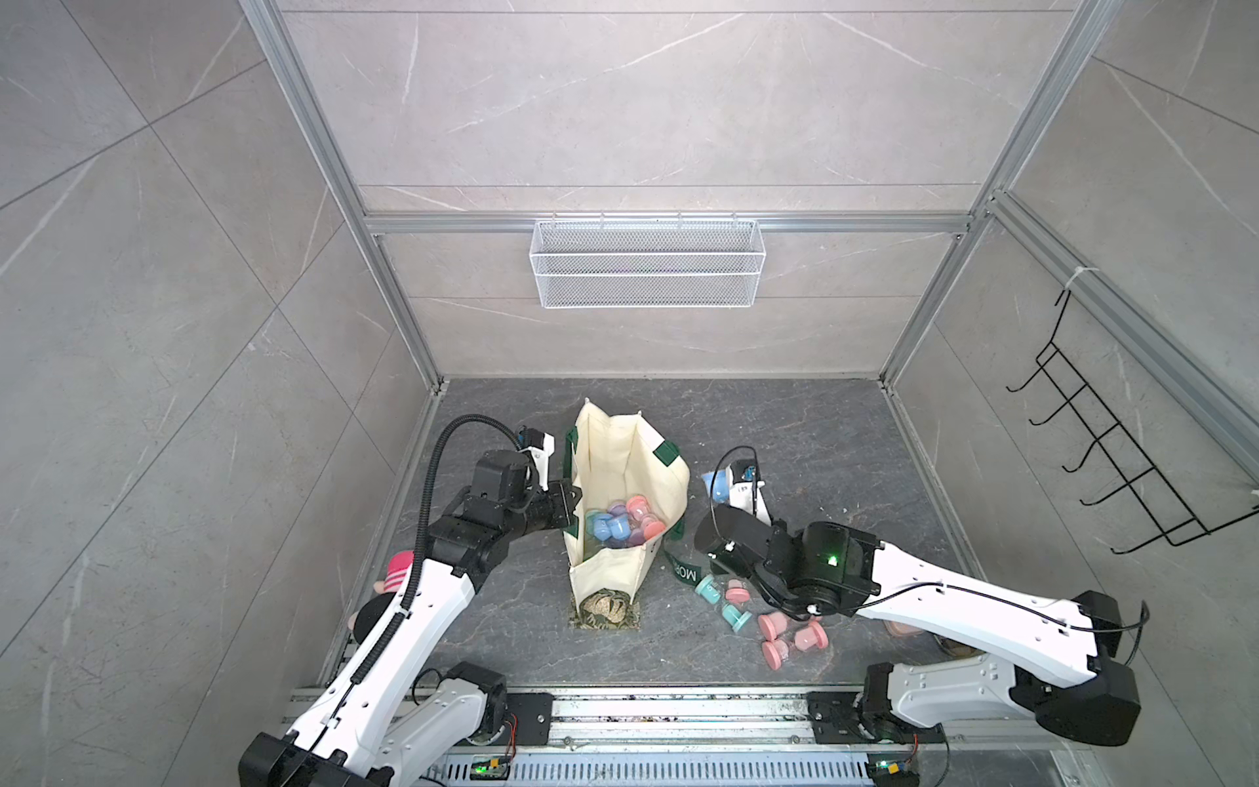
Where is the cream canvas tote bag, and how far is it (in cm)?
(618, 456), 96.2 cm
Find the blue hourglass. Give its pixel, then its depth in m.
(620, 526), 0.864 m
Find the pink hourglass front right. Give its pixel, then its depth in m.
(814, 636), 0.816 m
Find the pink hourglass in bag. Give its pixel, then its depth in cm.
(639, 507), 91.5 cm
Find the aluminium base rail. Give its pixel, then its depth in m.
(624, 739), 0.744 m
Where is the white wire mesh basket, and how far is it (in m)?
(716, 268), 0.903 m
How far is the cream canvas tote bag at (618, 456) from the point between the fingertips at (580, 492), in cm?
19.7
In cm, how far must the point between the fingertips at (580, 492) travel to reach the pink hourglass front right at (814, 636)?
46.9
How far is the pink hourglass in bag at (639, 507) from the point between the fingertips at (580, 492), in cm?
17.4
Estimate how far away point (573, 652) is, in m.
0.82
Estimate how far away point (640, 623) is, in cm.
84.9
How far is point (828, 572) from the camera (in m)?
0.45
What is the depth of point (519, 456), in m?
0.60
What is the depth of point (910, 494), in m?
1.02
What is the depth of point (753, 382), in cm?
122.9
